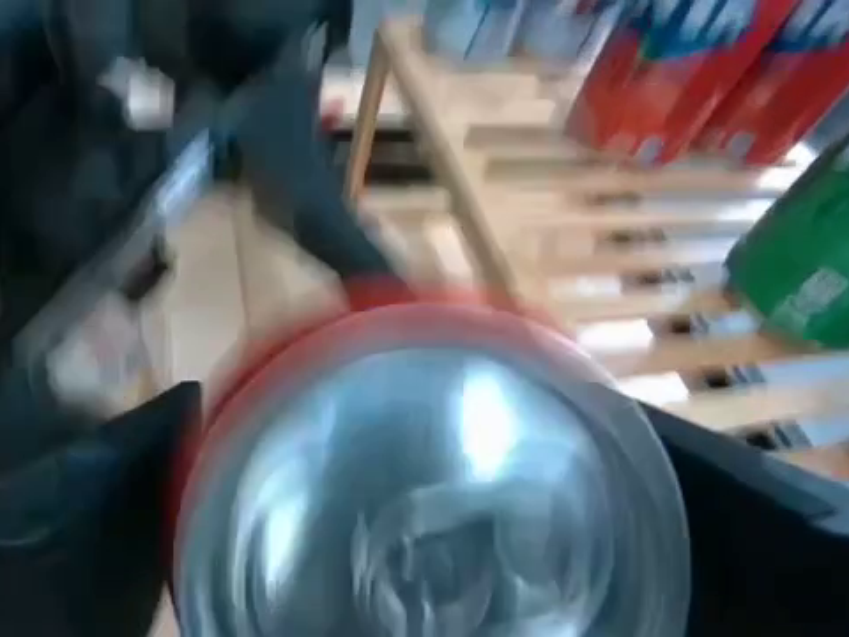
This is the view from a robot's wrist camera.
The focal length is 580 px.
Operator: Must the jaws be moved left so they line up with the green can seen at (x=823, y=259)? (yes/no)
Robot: no
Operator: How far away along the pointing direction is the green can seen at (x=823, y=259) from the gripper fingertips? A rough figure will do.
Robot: 11 centimeters
